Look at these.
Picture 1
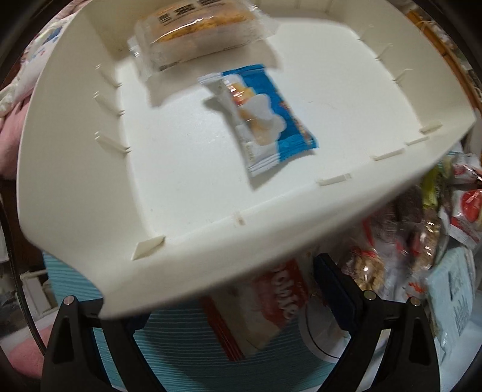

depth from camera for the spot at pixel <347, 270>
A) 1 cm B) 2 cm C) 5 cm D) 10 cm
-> D
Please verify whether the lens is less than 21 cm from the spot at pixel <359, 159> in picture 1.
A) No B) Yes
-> B
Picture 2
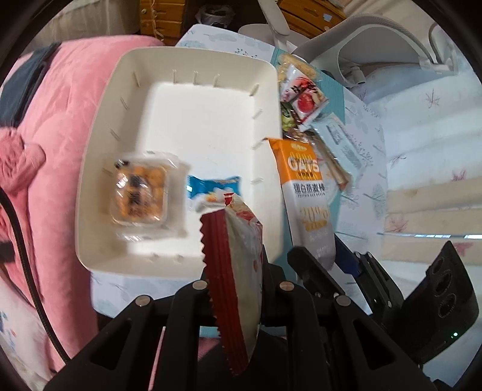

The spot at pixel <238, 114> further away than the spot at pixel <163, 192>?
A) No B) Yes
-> B
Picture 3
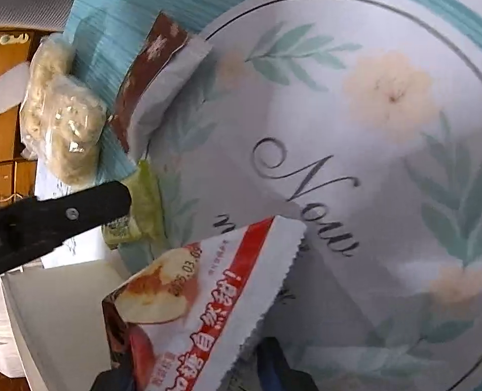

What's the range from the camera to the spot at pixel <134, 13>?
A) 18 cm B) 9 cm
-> A
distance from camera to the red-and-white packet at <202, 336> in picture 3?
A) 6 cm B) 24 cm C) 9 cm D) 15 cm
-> C
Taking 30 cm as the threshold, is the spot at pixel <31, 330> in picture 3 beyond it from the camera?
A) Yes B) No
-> B
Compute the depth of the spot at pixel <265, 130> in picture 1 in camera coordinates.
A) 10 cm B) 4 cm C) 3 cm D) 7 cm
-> A
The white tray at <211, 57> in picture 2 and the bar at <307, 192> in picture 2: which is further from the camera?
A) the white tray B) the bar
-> A
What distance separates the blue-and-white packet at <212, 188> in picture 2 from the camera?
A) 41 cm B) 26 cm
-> B
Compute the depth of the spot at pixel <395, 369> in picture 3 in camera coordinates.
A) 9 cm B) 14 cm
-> A
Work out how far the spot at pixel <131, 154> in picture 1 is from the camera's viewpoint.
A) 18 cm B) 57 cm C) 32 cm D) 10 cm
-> D
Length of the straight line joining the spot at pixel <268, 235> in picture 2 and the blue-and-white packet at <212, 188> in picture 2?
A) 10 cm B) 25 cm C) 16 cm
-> A
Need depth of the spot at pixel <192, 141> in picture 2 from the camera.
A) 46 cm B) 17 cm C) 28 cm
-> C
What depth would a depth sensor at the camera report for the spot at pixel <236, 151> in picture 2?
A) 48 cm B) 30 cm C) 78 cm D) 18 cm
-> B
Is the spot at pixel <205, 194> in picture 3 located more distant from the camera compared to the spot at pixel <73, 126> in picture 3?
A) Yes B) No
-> B
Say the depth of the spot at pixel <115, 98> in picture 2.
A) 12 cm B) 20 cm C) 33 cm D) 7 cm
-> B
